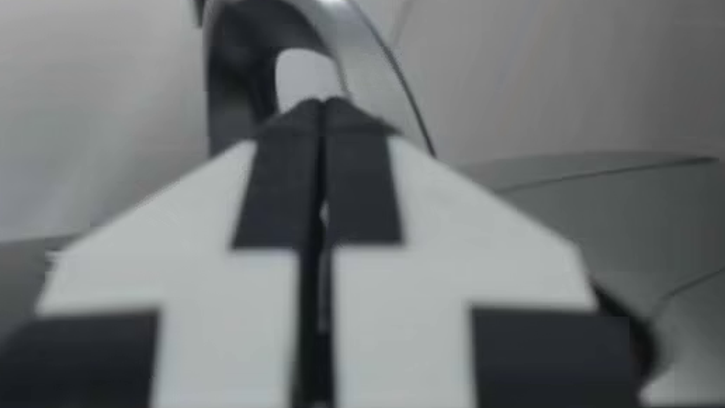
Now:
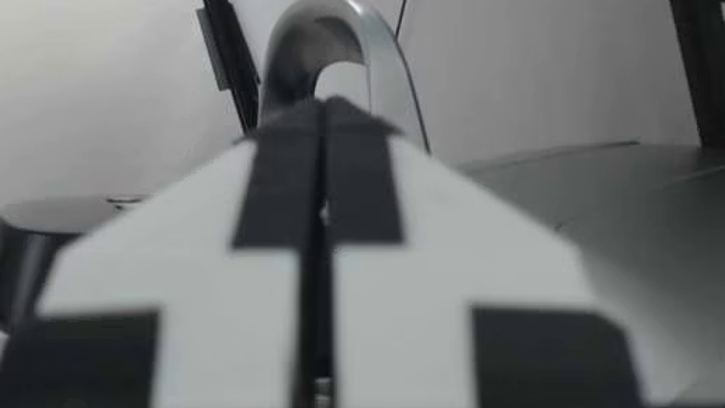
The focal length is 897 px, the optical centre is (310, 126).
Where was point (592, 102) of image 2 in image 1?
[655, 104]
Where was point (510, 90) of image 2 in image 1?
[549, 76]
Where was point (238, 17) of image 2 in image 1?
out of view
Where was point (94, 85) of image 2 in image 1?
[56, 11]
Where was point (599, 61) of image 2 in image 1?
[674, 58]
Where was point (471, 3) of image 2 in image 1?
out of view
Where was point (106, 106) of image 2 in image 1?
[67, 35]
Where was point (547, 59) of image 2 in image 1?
[603, 46]
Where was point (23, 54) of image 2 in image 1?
out of view
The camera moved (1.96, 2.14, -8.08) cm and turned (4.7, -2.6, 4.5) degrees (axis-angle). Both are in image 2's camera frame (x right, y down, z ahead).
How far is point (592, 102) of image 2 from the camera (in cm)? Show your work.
Match in image 1: (655, 104)
Lens distortion: small
Without the rotation = (655, 104) rotated by (-4.7, 2.6, -4.5) degrees = (703, 149)
Parallax in x = 703 − 592 = 111 px
Pixels from centre = 703 − 310 = 393 px
Depth = (focal length × move right − pixels from centre × move ahead) ÷ parallax = (897 × 1.96 − 393 × (-8.08)) ÷ 111 = (1758.12 − (-3175.44)) ÷ 111 = 4933.56 ÷ 111 = 44.4 cm
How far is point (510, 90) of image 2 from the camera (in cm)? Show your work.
Match in image 1: (549, 76)
Lens distortion: small
Without the rotation = (549, 76) rotated by (-4.7, 2.6, -4.5) degrees = (591, 129)
Parallax in x = 591 − 510 = 81 px
Pixels from centre = 591 − 310 = 281 px
Depth = (focal length × move right − pixels from centre × move ahead) ÷ parallax = (897 × 1.96 − 281 × (-8.08)) ÷ 81 = (1758.12 − (-2270.48)) ÷ 81 = 4028.6 ÷ 81 = 49.7 cm
